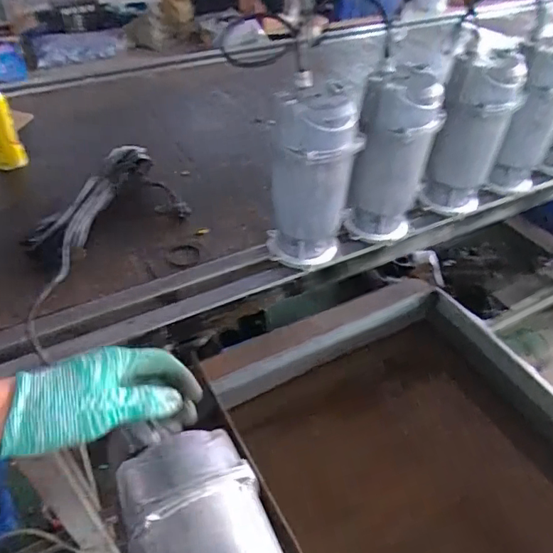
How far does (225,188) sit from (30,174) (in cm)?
47.7

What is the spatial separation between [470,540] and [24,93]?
166.5cm

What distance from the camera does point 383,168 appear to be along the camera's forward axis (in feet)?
2.71

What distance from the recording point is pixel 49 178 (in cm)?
115.3

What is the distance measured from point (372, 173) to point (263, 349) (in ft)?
1.15

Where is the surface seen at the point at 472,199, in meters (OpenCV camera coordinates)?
(0.401, -0.158, 1.003)

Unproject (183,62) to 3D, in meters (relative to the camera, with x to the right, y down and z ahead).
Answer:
(-0.317, -0.726, 1.659)

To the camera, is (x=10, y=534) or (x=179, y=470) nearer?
(x=179, y=470)

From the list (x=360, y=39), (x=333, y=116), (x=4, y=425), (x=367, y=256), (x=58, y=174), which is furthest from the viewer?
(x=360, y=39)

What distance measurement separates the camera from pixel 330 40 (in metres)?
1.74

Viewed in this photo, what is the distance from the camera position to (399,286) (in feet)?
2.76

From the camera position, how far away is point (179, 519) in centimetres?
43.8

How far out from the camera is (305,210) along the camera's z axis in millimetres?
808

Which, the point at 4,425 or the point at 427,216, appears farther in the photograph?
the point at 427,216

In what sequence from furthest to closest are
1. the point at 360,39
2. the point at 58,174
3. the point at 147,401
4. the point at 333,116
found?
the point at 360,39 → the point at 58,174 → the point at 333,116 → the point at 147,401

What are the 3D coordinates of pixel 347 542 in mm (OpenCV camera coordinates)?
(107, 402, 739)

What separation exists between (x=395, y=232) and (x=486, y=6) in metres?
1.65

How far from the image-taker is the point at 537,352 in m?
1.81

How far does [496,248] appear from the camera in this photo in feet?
6.63

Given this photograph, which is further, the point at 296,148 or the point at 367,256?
the point at 367,256

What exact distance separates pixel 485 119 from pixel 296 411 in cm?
60.6

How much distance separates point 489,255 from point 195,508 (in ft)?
6.19

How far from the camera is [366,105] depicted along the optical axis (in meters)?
0.80
